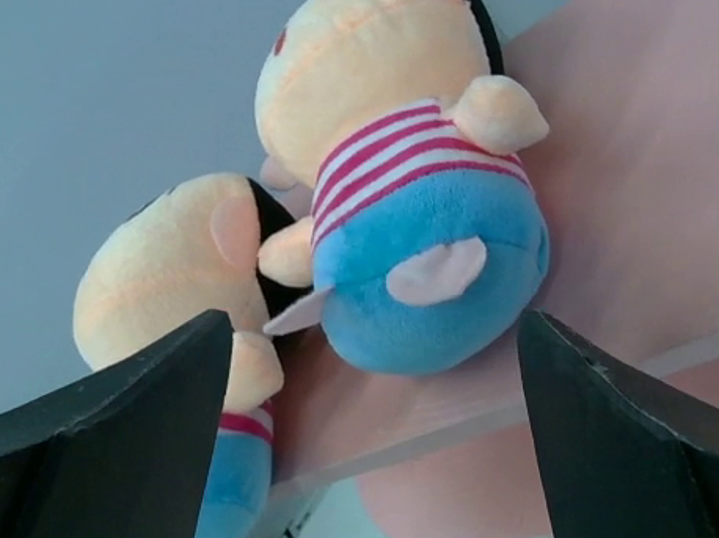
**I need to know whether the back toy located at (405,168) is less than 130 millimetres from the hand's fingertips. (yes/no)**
Yes

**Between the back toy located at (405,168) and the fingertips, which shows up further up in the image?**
The back toy located at (405,168)

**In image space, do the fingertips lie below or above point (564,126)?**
Below

